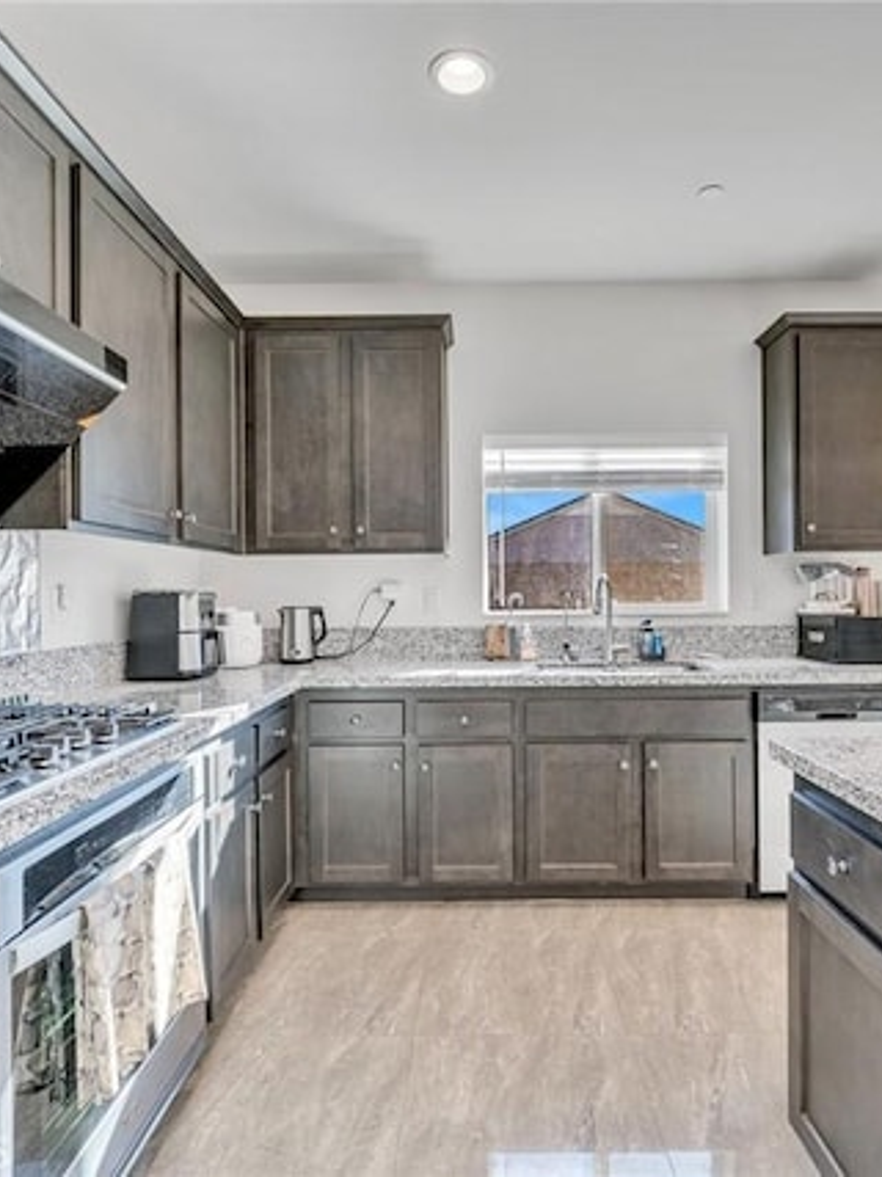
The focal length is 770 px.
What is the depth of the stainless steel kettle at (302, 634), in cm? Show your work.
Endpoints: (302, 605), (302, 664)
Actual span ≈ 25.7 cm
Apparent span = 664 - 605 = 59 px
Depth = focal length × actual span / apparent span = 770 × 25.7 / 59 = 335.4 cm
